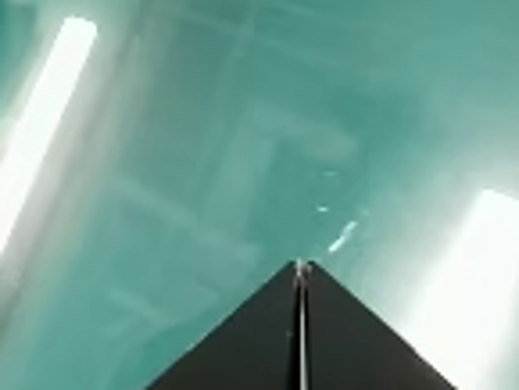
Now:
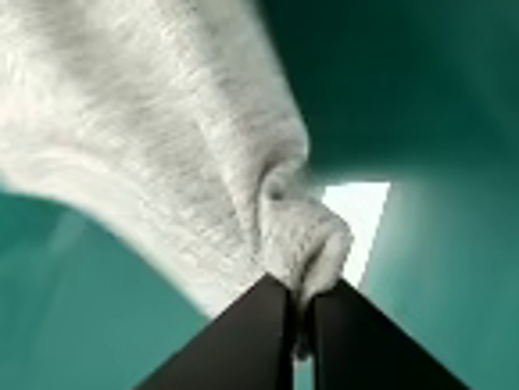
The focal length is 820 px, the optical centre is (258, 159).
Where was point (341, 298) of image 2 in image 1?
on the gripper
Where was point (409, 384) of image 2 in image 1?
on the gripper
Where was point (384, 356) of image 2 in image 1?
on the gripper
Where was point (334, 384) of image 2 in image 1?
on the gripper
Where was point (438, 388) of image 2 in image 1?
on the gripper
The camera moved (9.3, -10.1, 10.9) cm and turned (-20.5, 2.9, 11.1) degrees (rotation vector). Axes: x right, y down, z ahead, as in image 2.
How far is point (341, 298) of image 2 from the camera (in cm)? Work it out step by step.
Same point in image 1: it moves with the camera, so can't triangulate
Estimated depth ≈ 14.3 cm
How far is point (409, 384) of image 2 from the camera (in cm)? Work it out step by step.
Same point in image 1: it moves with the camera, so can't triangulate
Estimated depth ≈ 11.1 cm
